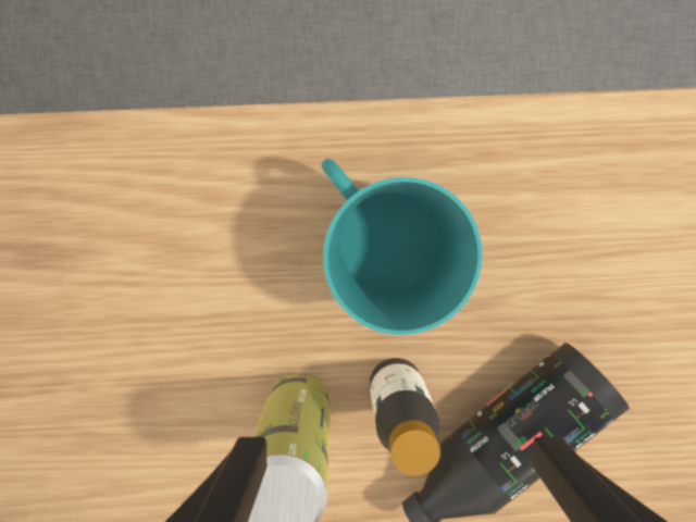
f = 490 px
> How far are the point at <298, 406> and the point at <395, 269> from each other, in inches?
5.1 inches.
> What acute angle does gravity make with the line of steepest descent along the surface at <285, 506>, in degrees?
90 deg.
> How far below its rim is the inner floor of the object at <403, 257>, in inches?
3.4 inches.
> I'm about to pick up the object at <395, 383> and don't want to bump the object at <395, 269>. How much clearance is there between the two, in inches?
1.9 inches.
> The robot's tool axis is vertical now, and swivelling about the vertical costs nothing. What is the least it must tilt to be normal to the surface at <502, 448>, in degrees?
33 deg.
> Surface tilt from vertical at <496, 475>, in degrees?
78 deg.
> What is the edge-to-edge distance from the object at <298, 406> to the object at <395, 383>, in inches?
1.3 inches.
